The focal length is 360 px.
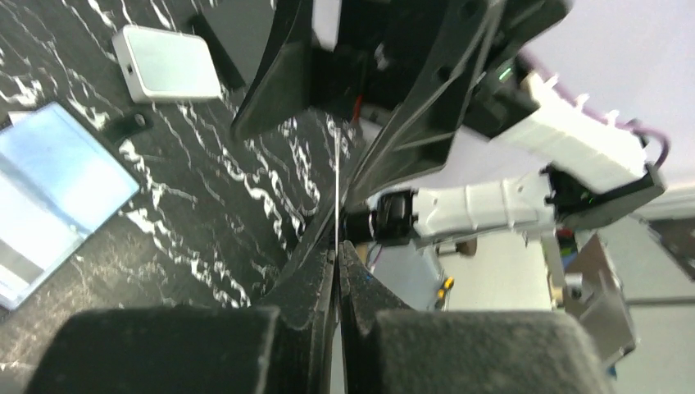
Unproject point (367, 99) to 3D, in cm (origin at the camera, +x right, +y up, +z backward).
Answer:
(1.9, 7.2, -25.2)

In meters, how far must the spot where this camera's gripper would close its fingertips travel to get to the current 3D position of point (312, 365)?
0.098

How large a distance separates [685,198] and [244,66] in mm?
938

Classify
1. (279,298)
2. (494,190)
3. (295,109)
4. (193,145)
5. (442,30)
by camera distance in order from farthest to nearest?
(494,190) → (193,145) → (295,109) → (442,30) → (279,298)

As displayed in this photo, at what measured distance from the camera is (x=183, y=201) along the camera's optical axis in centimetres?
38.6

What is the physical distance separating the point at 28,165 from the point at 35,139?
0.073 ft

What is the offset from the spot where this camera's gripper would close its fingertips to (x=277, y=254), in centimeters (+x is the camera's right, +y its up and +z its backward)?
(-8.7, -5.7, -34.9)

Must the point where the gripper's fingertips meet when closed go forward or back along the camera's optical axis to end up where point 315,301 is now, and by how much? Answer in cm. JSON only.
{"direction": "back", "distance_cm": 6.9}

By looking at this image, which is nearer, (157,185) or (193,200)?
(157,185)

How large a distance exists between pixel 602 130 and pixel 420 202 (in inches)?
10.31

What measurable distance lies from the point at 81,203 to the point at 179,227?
99 millimetres

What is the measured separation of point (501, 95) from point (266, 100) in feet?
0.653

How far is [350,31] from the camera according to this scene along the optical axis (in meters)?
0.235

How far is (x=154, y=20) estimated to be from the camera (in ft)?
1.297

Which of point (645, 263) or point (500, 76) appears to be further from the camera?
point (645, 263)

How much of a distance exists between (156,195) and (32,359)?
0.537 feet

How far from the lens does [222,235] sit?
0.423m

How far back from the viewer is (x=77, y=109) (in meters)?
0.311

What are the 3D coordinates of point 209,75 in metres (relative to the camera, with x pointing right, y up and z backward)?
(-0.157, 0.149, -0.421)

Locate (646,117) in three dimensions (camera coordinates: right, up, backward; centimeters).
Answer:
(57.0, 15.4, -65.3)

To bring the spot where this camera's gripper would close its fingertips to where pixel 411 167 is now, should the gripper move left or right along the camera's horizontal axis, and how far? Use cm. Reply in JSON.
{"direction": "right", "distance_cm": 4.5}

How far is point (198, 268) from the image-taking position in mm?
387

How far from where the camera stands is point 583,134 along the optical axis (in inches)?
13.63

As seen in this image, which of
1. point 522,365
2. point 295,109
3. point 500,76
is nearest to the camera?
point 522,365

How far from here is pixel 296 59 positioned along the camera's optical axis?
0.777 feet

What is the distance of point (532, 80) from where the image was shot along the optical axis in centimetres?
32.7

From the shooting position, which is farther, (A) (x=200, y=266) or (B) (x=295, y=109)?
(A) (x=200, y=266)
